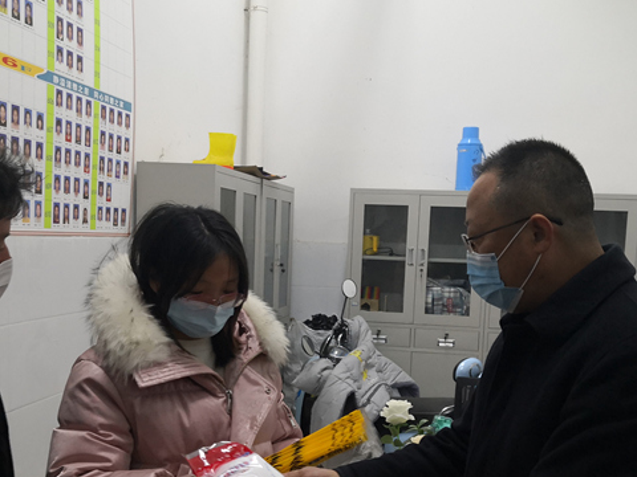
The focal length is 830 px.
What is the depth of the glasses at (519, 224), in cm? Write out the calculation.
Edge pixels: (464, 245), (560, 219)
Physical size ≈ 15.2 cm
Size in pixels = √((560 - 464)² + (245 - 219)²) = 99 px
Depth = focal length × physical size / size in pixels = 830 × 15.2 / 99 = 127.4 cm
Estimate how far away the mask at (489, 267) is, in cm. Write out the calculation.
Edge pixels: (472, 289), (540, 255)
Physical size ≈ 11.5 cm
Size in pixels = √((540 - 472)² + (289 - 255)²) = 76 px
Depth = focal length × physical size / size in pixels = 830 × 11.5 / 76 = 125.6 cm
